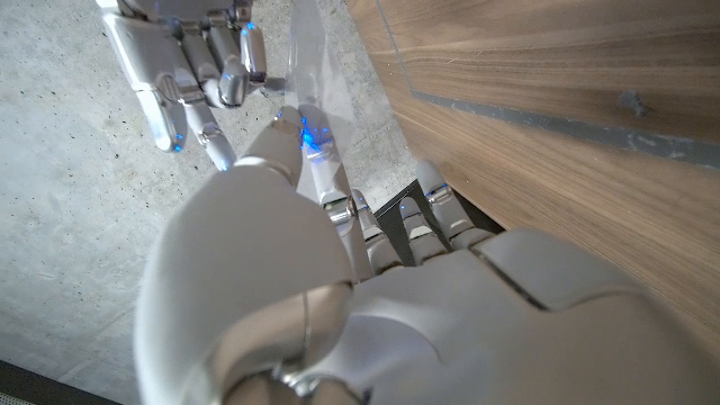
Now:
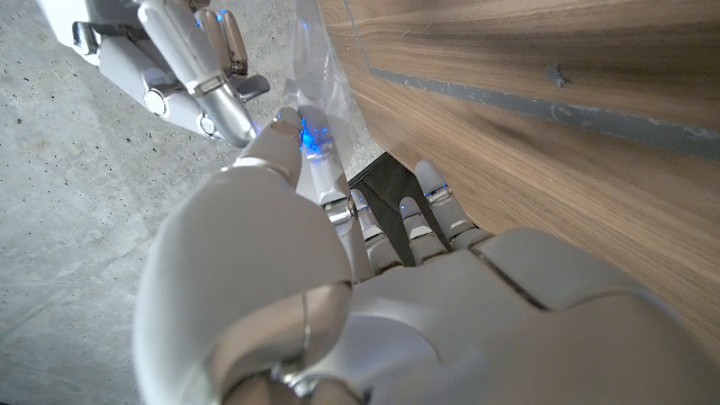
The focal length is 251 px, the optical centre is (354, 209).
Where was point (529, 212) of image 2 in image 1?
[601, 243]
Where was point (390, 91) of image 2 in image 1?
[435, 113]
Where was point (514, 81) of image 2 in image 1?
[581, 108]
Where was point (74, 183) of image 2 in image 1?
[153, 206]
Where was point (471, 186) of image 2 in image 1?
[528, 210]
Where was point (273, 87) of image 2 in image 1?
hidden
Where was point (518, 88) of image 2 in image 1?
[585, 115]
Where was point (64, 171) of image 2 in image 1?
[146, 196]
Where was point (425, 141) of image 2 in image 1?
[473, 162]
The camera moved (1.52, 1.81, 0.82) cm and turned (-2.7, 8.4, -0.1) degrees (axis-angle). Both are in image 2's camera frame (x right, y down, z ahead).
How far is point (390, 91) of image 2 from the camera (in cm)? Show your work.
In image 1: (435, 113)
Lens distortion: small, but non-square pixels can throw off triangulation
Estimated depth ≈ 51.0 cm
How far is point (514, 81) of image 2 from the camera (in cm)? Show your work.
In image 1: (581, 108)
Lens distortion: small, but non-square pixels can throw off triangulation
Estimated depth ≈ 23.5 cm
